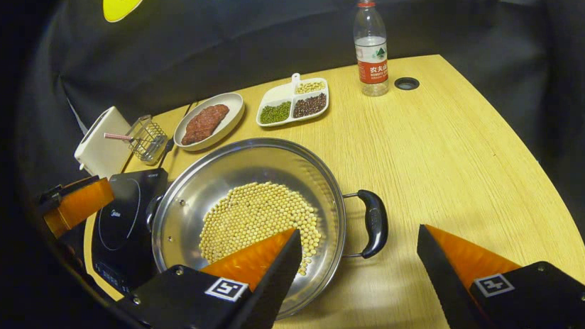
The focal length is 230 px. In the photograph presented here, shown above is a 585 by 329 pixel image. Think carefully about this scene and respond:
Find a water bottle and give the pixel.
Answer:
[370, 48]

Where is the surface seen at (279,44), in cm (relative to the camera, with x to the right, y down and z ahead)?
(-5.3, -34.3, 51.1)

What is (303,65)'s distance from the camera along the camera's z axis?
0.555 meters

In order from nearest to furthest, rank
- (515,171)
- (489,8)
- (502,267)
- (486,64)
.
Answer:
(502,267)
(515,171)
(489,8)
(486,64)

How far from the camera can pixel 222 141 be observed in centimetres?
48.6

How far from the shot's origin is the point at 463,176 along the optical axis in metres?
0.238

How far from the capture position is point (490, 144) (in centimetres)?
24.5

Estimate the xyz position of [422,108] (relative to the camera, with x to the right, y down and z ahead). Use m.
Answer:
(0.232, -0.114, 0.349)

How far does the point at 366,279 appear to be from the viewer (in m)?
0.210

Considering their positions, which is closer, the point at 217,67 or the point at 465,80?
the point at 465,80

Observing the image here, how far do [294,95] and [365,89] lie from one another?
0.158 m

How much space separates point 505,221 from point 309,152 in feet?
0.856

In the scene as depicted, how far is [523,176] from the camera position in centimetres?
18.9

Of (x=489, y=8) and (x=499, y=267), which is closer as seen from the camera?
(x=499, y=267)

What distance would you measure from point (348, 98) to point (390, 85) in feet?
0.326

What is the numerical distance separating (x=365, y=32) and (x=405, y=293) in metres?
0.444

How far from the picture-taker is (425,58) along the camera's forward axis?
46.4cm

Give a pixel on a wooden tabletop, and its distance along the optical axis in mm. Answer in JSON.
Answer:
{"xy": [468, 162], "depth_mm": 247}

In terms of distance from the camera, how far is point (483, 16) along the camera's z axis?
306 millimetres
